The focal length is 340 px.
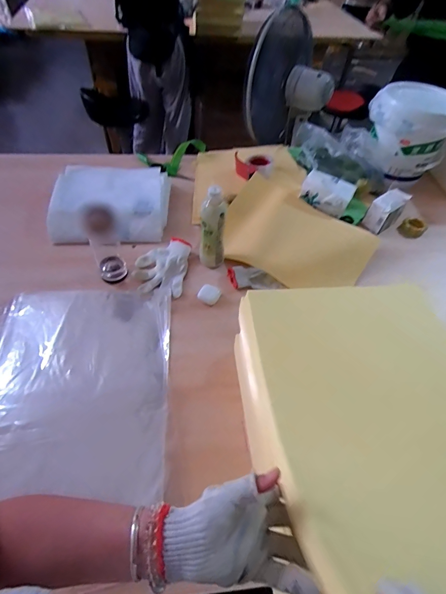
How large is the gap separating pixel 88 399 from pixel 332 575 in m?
0.510

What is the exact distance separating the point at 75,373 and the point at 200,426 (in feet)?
0.914

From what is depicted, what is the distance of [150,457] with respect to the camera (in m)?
0.587

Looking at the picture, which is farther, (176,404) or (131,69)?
(131,69)

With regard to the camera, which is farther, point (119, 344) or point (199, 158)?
point (199, 158)

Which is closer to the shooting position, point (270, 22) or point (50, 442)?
point (50, 442)

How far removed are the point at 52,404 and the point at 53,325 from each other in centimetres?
18.1

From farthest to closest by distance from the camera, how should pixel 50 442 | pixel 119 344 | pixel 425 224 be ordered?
pixel 425 224
pixel 119 344
pixel 50 442

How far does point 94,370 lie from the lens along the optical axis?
69.2 cm

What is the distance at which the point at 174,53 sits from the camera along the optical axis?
1746mm

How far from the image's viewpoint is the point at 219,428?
632mm

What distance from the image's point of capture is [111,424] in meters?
0.611

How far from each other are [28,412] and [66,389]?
0.073 m

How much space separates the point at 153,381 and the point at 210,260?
1.134ft

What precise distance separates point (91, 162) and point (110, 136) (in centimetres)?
130.5

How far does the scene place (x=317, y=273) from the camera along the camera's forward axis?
869 millimetres

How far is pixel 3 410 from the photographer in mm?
629

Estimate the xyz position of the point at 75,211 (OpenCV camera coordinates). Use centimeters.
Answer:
(-39.9, -23.2, 90.8)

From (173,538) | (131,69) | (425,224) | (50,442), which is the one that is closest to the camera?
(173,538)

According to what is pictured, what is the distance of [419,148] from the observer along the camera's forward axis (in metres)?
1.038

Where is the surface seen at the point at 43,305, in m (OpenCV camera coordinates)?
(-0.420, 0.020, 0.786)

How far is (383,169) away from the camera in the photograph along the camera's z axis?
1.105m

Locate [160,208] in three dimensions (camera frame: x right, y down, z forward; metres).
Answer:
(-0.177, -0.253, 0.958)
